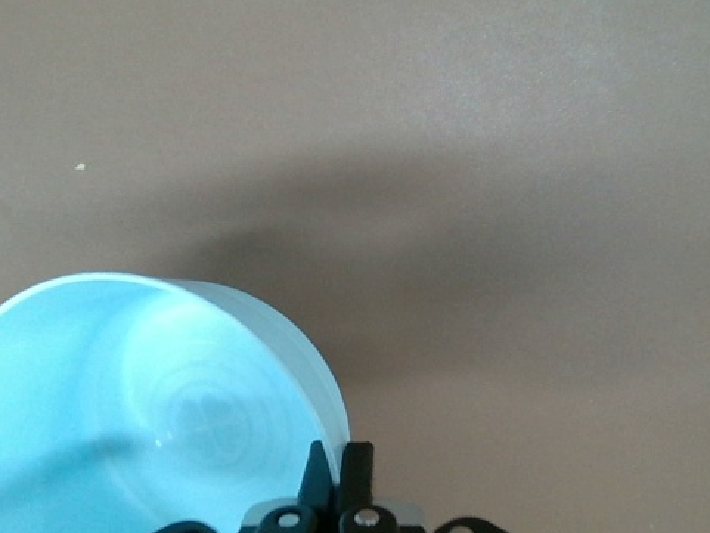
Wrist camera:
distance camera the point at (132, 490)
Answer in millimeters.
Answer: I'd estimate 195 mm.
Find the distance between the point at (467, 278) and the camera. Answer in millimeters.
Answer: The depth is 314 mm.
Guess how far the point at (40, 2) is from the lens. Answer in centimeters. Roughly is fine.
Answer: About 31 cm.
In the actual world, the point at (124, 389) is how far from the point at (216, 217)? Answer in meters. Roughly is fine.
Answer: About 0.15 m apart.
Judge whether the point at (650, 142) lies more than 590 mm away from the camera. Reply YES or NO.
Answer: NO
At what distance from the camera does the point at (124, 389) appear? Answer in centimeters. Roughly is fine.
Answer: 19 cm, roughly.
